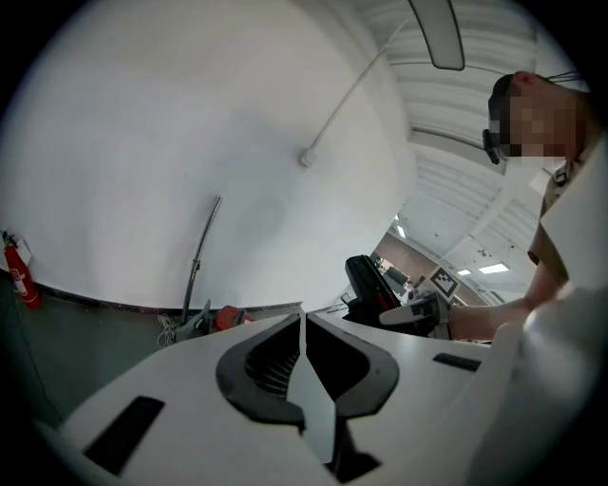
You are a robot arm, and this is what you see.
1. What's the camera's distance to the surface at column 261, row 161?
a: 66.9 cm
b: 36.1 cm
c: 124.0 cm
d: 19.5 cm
a
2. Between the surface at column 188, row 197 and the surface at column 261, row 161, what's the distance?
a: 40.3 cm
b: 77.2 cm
a
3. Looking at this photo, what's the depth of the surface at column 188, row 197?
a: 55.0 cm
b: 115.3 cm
a
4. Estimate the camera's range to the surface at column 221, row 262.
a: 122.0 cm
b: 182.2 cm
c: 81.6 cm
c
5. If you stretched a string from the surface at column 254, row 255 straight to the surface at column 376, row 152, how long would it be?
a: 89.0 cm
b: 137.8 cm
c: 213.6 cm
b
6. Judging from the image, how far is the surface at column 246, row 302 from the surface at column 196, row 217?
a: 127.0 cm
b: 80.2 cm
b
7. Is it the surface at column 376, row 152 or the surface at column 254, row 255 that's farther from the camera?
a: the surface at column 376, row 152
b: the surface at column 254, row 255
a
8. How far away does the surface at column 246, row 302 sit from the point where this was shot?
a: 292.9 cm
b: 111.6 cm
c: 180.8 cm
b
